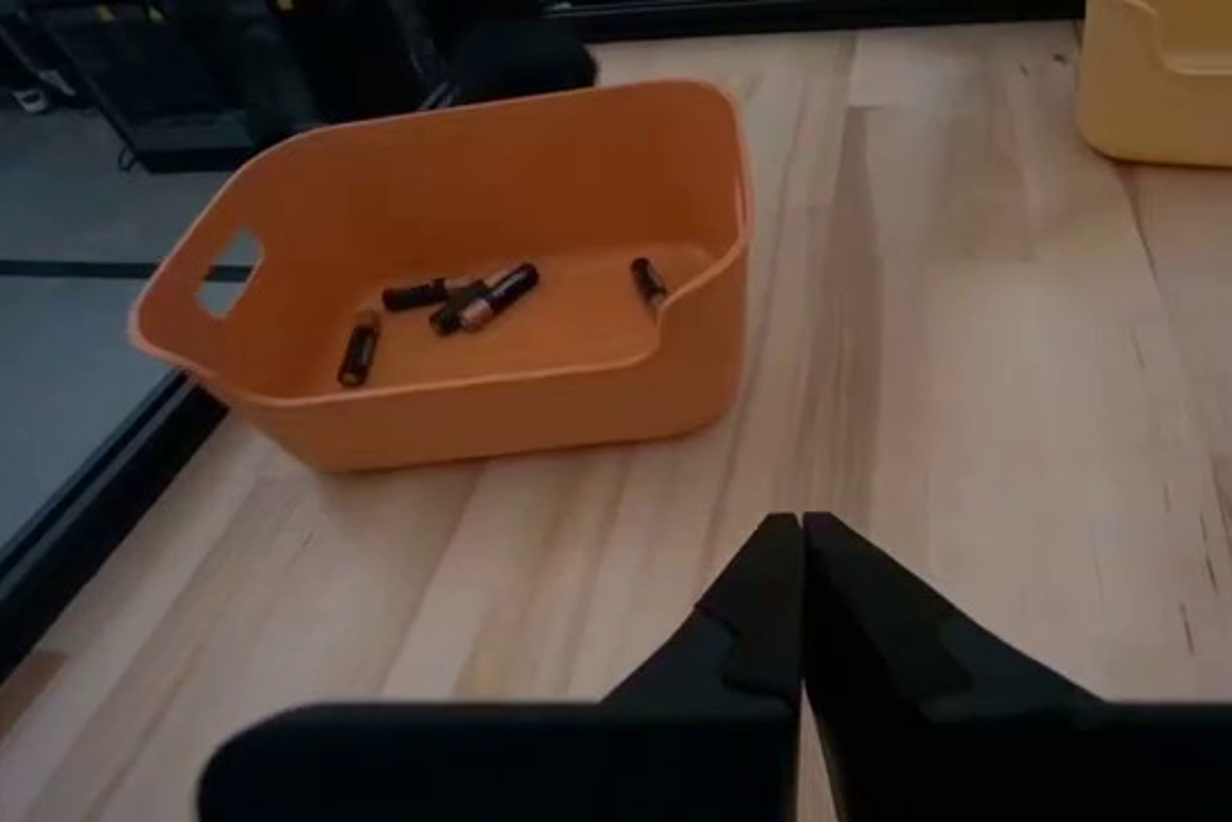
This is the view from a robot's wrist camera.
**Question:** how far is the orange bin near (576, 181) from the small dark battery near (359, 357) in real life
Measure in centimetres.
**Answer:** Roughly 12.3 cm in a straight line.

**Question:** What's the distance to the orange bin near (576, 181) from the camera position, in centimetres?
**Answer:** 33.6 cm, roughly.

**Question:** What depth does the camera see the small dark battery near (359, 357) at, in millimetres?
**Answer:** It's about 320 mm away.

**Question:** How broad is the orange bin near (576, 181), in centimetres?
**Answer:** 19.8 cm

